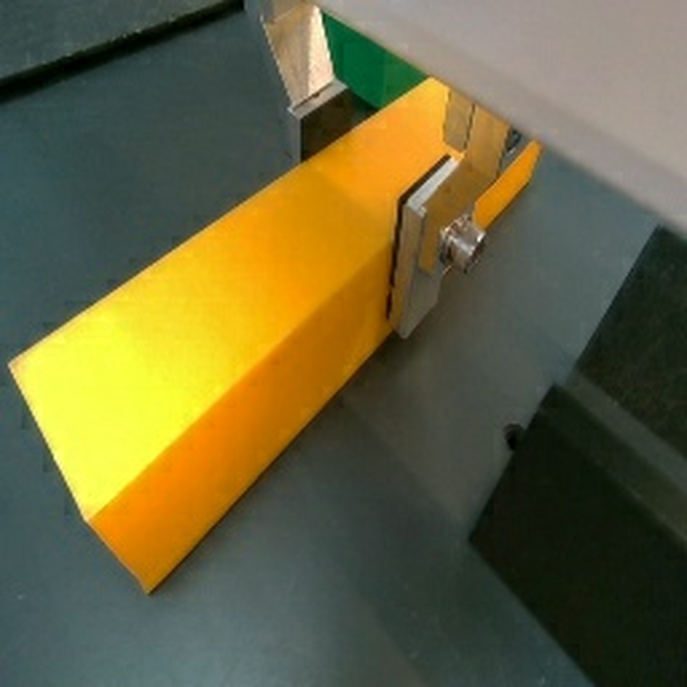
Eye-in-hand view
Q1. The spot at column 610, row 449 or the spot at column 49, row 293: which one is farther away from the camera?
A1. the spot at column 49, row 293

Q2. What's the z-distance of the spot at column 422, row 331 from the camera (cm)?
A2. about 15.1 cm

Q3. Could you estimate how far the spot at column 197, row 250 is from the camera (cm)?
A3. about 10.8 cm

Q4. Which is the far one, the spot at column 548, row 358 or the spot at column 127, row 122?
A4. the spot at column 127, row 122

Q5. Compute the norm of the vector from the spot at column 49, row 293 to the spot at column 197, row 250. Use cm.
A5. about 8.5 cm

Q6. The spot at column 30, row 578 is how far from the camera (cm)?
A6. about 10.6 cm

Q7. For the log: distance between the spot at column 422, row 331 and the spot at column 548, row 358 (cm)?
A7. about 4.4 cm

